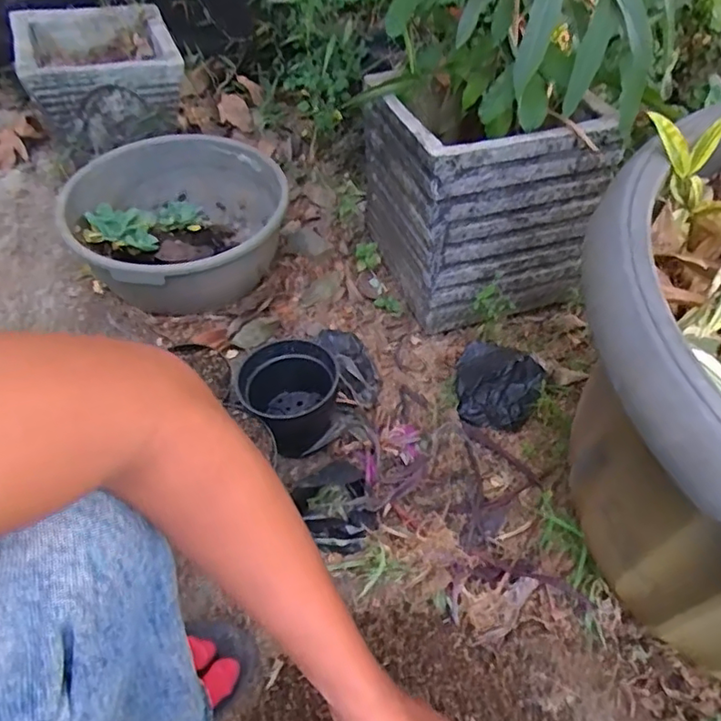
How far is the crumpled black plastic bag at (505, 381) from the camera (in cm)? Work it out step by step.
Edges: (455, 376), (545, 376)
Actual size ≈ 14.0 cm
Apparent size = 545 - 455 = 90 px
Focal length ≈ 590 px
Depth = focal length * actual size / apparent size = 590 * 14.0 / 90 = 91.8 cm
